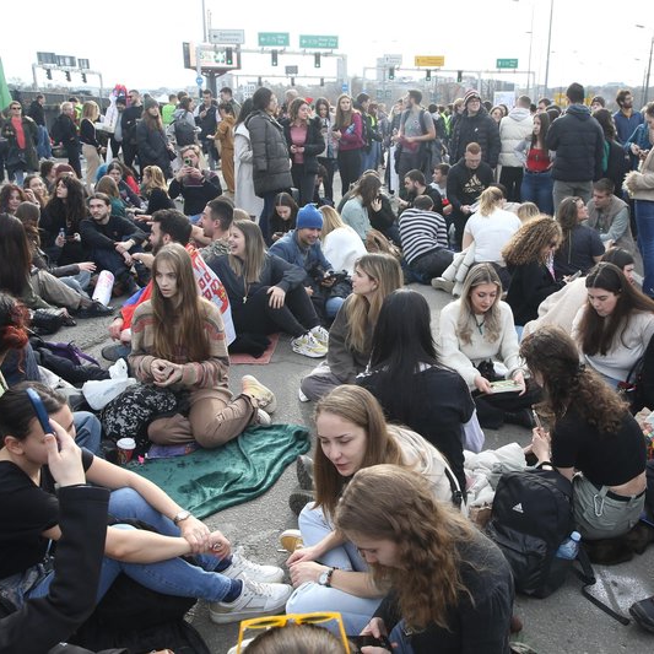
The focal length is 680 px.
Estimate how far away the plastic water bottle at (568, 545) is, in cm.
329.3
